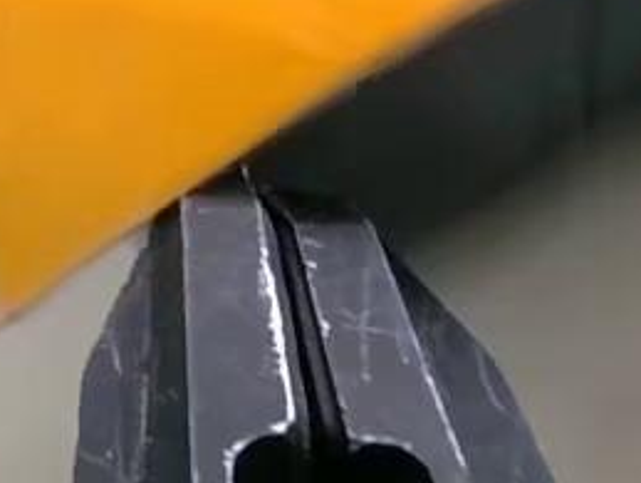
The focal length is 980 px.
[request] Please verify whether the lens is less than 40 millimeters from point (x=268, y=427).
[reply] No
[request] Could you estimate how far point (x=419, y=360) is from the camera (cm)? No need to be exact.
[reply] 7 centimeters
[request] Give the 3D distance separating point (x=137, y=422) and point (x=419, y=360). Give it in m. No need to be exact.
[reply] 0.02 meters
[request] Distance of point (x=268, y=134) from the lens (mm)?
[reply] 86 millimeters
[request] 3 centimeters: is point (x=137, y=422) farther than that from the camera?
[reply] Yes
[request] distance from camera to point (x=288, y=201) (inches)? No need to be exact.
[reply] 3 inches
